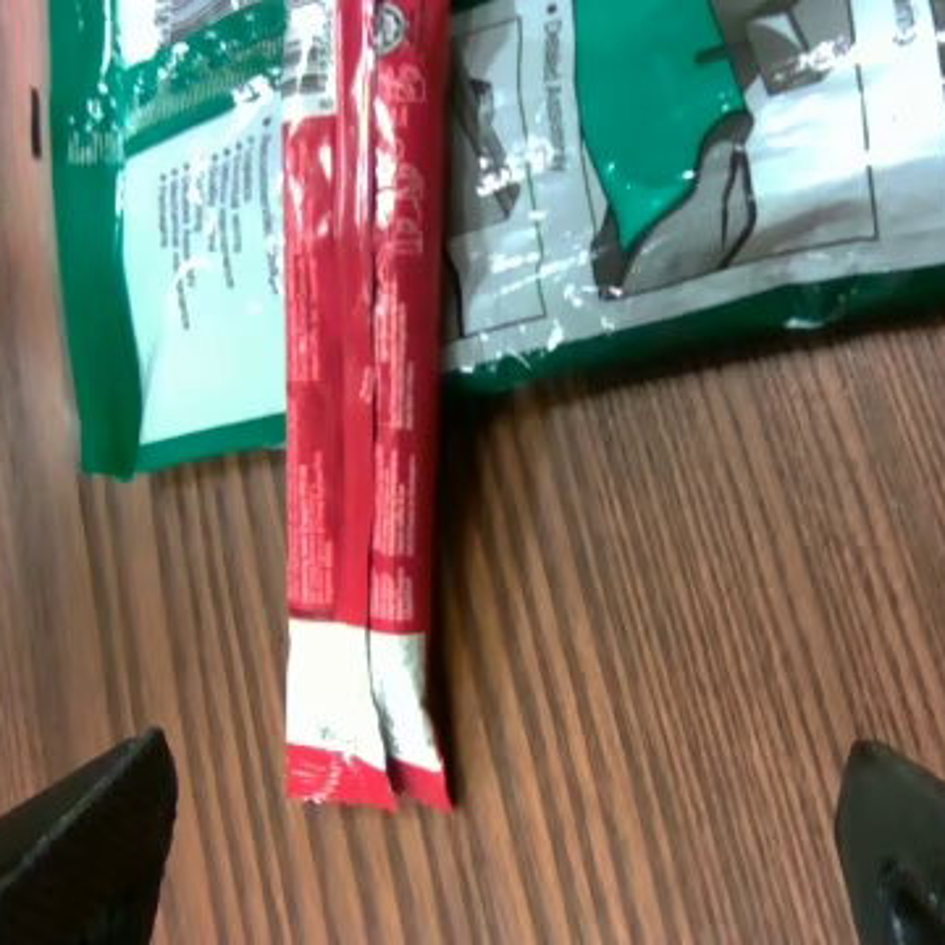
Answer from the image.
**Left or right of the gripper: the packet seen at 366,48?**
left

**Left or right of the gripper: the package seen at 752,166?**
right

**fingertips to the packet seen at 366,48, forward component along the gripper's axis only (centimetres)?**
7.7 centimetres

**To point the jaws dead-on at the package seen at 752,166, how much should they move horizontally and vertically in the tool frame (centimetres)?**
3.3 centimetres to the right, 6.1 centimetres up

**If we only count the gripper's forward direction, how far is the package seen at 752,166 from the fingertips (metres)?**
0.049 metres

